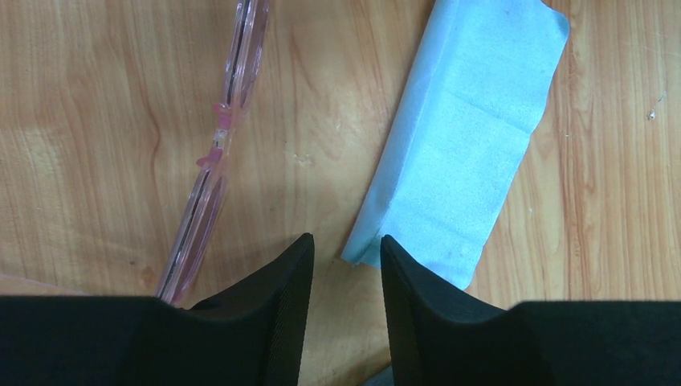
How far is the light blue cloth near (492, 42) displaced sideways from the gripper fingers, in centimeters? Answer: right by 6.5 centimeters
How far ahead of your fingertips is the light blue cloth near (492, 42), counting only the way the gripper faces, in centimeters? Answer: 7.1 centimeters
